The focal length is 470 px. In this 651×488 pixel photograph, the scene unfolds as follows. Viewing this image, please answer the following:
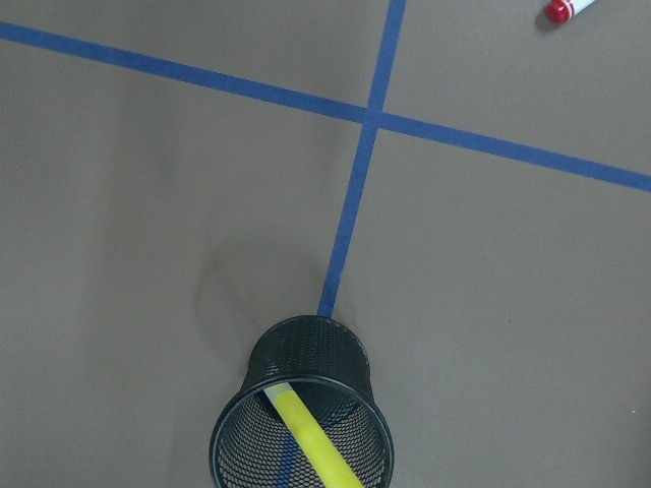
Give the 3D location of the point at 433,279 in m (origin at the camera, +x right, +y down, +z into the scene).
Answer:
(0.072, 0.022, 0.314)

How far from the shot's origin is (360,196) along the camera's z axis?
1.002ft

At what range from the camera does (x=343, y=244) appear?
12.23 inches

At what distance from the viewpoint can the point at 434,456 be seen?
0.336 meters

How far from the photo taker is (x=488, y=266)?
1.026 ft

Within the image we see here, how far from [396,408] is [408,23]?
0.829 feet

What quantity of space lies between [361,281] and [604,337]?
170mm

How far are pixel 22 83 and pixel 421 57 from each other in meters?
0.250

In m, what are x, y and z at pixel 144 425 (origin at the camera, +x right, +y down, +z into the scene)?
(-0.127, 0.127, 0.333)

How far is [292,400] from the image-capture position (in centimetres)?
26.9

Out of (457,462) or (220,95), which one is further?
(457,462)

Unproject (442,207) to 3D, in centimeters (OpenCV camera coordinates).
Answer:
(7.6, -2.5, 30.6)

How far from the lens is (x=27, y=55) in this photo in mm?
292

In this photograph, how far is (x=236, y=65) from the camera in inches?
11.52

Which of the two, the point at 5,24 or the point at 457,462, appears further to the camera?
the point at 457,462

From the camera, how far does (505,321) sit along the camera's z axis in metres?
0.319

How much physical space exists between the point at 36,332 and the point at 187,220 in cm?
13.3

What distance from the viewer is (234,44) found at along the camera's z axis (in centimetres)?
29.0

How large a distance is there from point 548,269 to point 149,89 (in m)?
0.283

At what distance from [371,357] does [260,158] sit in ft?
0.502

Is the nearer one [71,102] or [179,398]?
[71,102]
